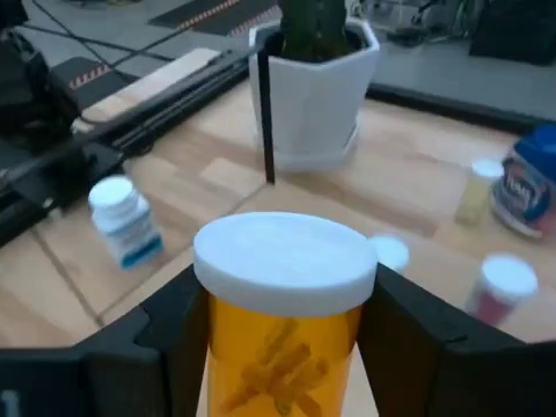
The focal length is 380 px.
Measured across, the white cap at column 285, row 262 comes to 4.3 cm.
The distance separating the blue label at column 141, row 251 and the white cap at column 285, row 262 is roughly 30.8 cm.
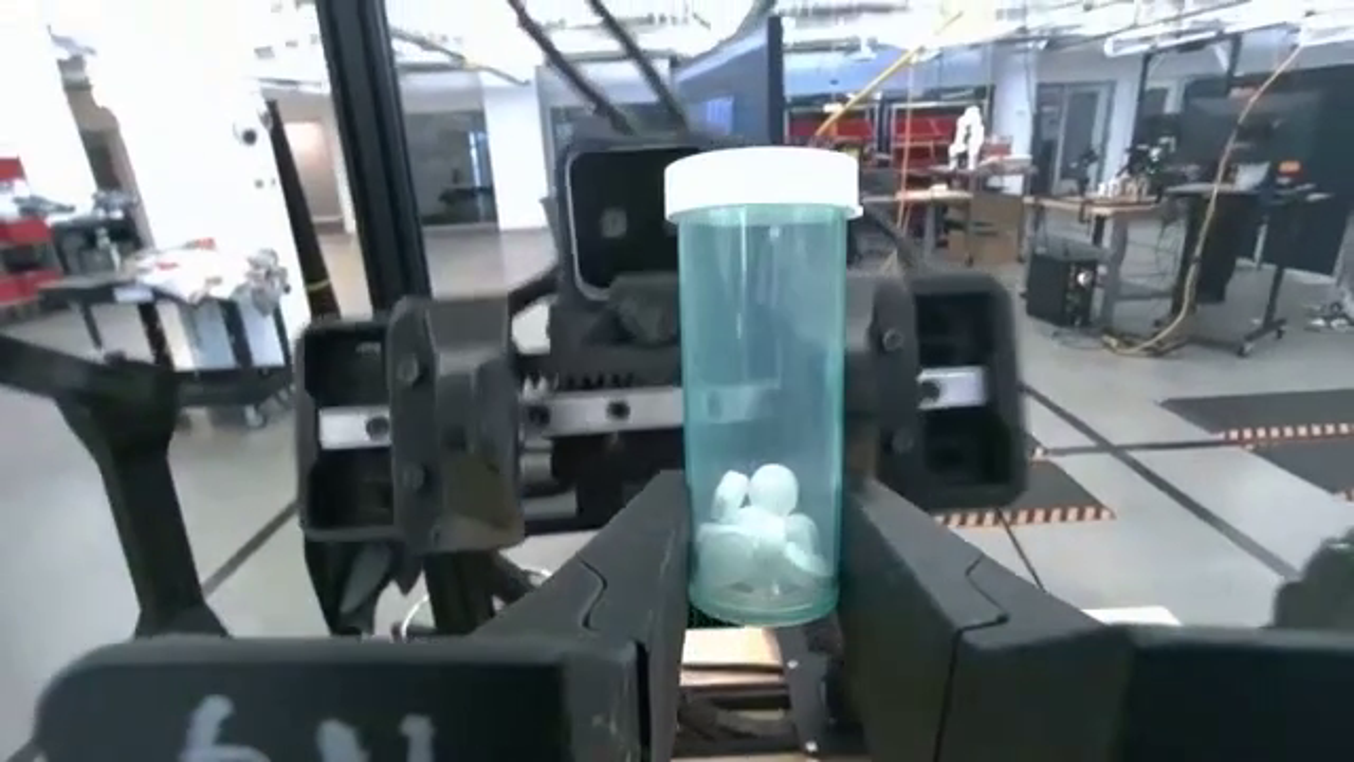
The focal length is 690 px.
Measured across, the teal bottle at column 762, row 382 comes to 2.3 cm.
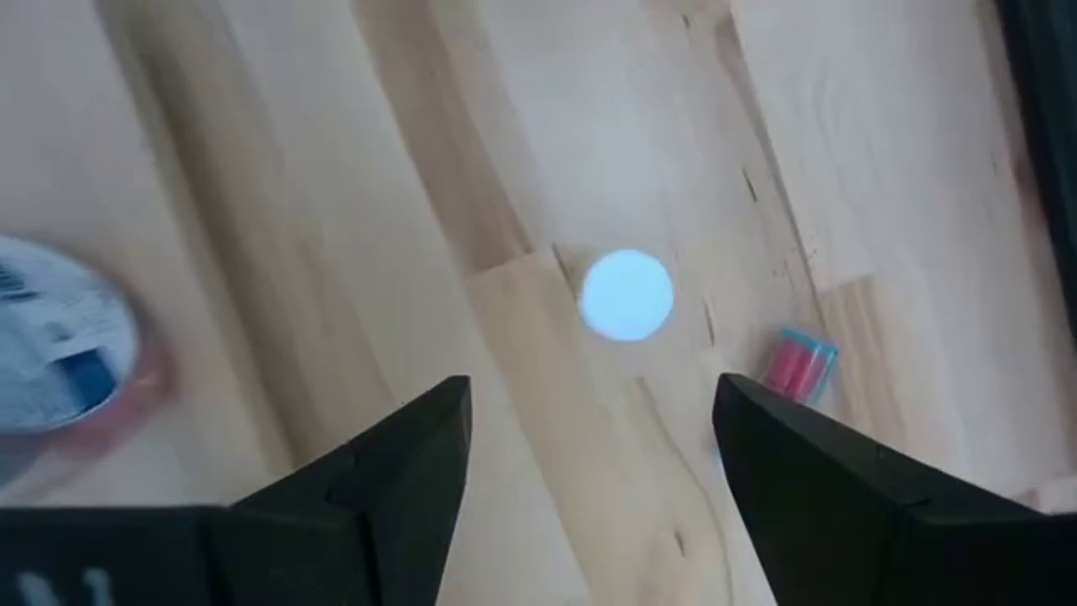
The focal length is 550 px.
Measured across, the small white-capped bottle at column 628, row 295 comes to 2.7 cm.
